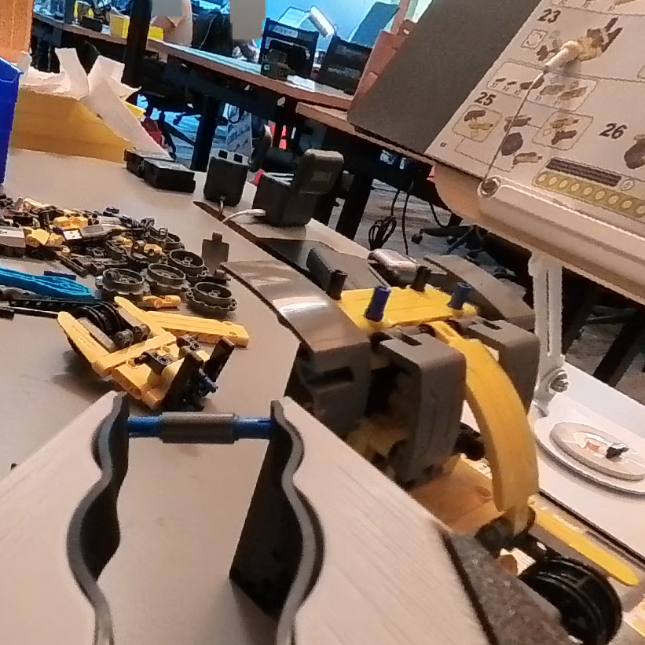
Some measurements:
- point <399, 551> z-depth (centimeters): 9
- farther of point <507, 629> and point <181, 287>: point <181, 287>
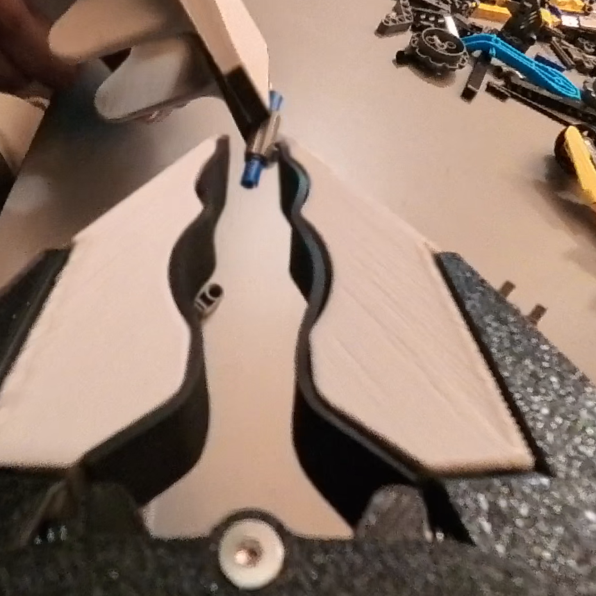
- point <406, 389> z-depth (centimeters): 8
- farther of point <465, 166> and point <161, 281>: point <465, 166>
